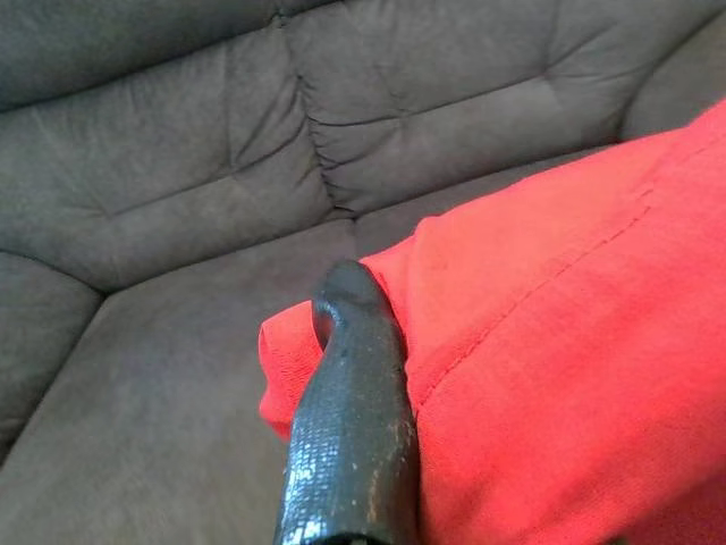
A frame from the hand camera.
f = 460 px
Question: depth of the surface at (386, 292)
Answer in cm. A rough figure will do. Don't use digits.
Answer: nine centimetres

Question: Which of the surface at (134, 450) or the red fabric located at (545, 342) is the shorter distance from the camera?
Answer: the red fabric located at (545, 342)

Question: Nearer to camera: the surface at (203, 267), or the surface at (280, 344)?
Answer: the surface at (280, 344)

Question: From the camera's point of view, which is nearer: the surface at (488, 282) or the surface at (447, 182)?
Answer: the surface at (488, 282)

